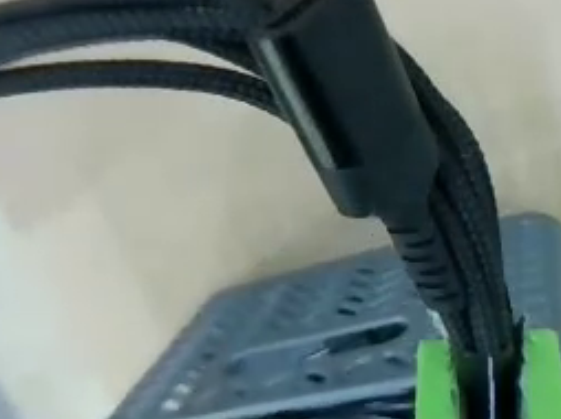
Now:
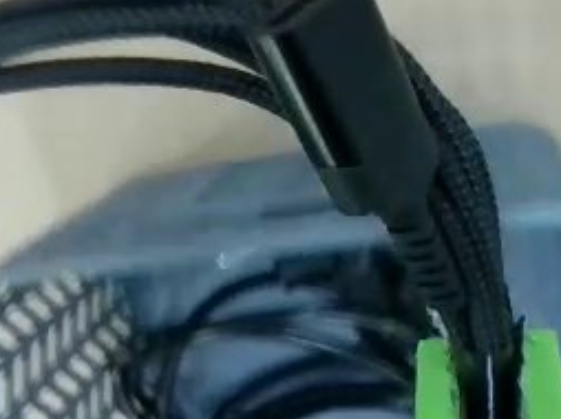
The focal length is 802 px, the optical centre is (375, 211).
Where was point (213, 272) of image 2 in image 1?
[295, 362]
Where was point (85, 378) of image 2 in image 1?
out of view
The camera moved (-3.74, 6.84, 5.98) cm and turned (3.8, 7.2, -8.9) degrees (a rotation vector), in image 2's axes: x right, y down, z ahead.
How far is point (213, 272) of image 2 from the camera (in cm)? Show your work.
Same point in image 1: (295, 362)
Lens distortion: small
With the camera's turn undone = (295, 362) rotated by (-3.8, -7.2, 8.9) degrees = (162, 399)
Parallax in y = 399 - 272 = 127 px
Pixels from centre = 399 - 211 = 188 px
Depth = (focal length * move down - pixels from centre * move ahead) / parallax = (802 * 6.84 - 188 * 5.98) / 127 = (5485.68 - 1124.24) / 127 = 4361.44 / 127 = 34.3 cm
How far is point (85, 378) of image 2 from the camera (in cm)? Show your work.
Same point in image 1: out of view, so can't triangulate
Estimated depth: about 31.4 cm
